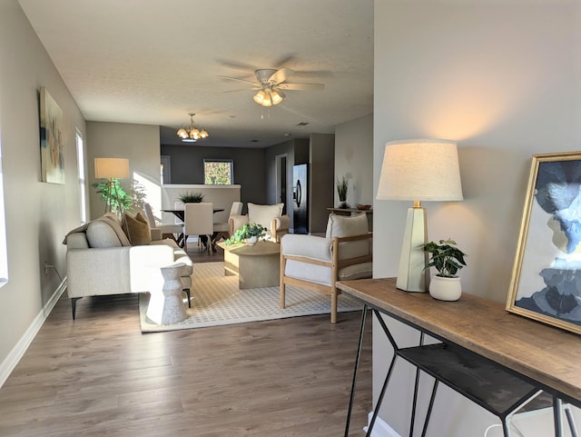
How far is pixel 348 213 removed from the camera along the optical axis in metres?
8.09

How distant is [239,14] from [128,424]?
2918 mm

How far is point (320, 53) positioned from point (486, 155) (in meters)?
3.10

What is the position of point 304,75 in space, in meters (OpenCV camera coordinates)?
(0.17, -1.73, 4.86)

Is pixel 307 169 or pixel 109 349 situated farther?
pixel 307 169

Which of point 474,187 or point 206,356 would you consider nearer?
point 474,187

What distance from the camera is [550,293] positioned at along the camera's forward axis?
1017mm

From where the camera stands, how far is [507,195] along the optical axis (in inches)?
50.6

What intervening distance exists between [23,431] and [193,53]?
3.42 m

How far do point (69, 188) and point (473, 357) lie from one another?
5382 mm

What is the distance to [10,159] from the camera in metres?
2.72

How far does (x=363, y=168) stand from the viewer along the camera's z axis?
7668 millimetres

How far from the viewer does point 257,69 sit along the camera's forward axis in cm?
450

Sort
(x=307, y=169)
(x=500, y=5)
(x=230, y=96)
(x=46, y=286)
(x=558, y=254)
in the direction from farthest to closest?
(x=307, y=169)
(x=230, y=96)
(x=46, y=286)
(x=500, y=5)
(x=558, y=254)

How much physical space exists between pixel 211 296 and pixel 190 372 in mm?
1792

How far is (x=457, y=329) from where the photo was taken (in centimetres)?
104

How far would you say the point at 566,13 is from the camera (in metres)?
1.10

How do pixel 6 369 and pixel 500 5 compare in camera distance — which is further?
pixel 6 369

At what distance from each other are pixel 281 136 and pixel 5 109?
26.4 ft

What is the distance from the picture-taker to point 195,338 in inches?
121

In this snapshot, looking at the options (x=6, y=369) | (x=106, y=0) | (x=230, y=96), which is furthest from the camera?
(x=230, y=96)

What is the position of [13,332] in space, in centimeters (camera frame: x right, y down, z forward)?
(-184, 75, 267)

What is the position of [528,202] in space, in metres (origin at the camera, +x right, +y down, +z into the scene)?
(0.66, -0.05, 1.12)
